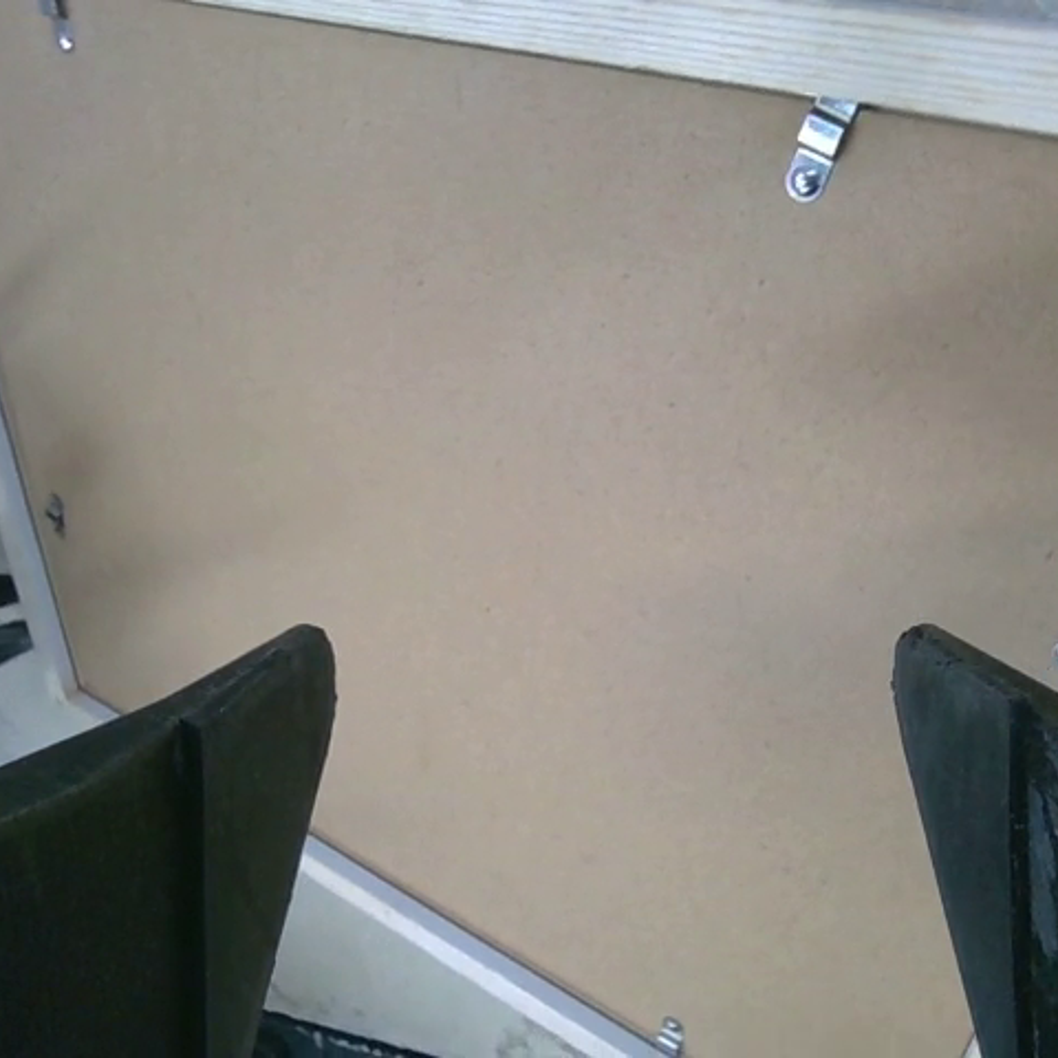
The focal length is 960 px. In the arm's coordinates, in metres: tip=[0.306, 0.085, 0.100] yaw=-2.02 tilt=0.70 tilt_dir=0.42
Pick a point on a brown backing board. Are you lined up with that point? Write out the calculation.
Brown backing board: at (479, 395)
Where the gripper would land if lowered vertically: (829, 461)
Offset right in the picture ≈ -0.100 m
Offset up in the picture ≈ -0.002 m
Picture right, in the arm's axes = (cos(yaw), sin(yaw)) = (cos(-2.02), sin(-2.02)) = (-0.434, -0.901)
Picture up, in the arm's axes = (-sin(yaw), cos(yaw)) = (0.901, -0.434)
Move = offset right × picture right + offset up × picture up = -0.100 × (-0.434, -0.901) + (-0.002) × (0.901, -0.434) = (0.042, 0.091) m
New position = tip + move = (0.306, 0.085) + (0.042, 0.091) = (0.348, 0.176) m
Distance to move = √(0.042² + 0.091²) = 0.100 m
Lined up (within 0.02 m)? 0.100 ≥ 0.02, so no
